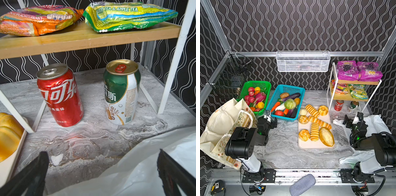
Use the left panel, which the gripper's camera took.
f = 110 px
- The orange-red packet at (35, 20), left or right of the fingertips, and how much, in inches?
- Taken left-right from the claw, the orange-red packet at (35, 20) is located 4.1 inches left.
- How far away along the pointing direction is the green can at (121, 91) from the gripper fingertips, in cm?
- Looking down the gripper's axis, the fingertips are behind the green can at (121, 91) by 9.9 centimeters.
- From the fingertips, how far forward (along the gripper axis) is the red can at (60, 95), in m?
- The fingertips would draw even with the red can at (60, 95) after a forward move of 0.106 meters.
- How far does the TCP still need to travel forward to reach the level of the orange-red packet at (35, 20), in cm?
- To be level with the orange-red packet at (35, 20), the gripper must still advance 14.2 centimeters.
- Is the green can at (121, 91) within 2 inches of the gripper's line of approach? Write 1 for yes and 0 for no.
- 1
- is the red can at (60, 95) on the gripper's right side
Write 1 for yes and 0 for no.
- 0
